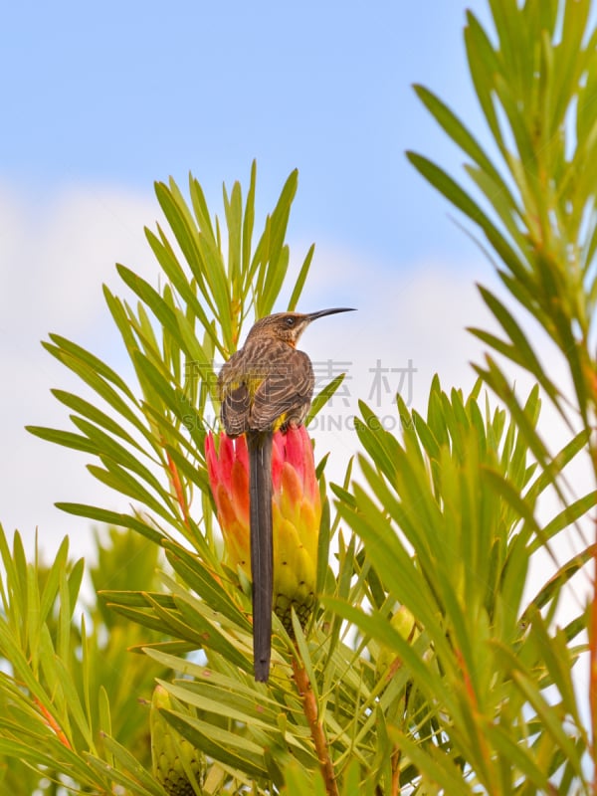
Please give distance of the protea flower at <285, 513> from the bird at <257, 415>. 22.0 centimetres or so.
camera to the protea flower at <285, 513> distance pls About 76.3 centimetres.
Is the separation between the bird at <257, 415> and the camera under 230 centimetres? Yes
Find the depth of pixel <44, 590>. It's roughly 80.8 centimetres from the lens.
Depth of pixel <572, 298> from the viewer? 57.8 centimetres.
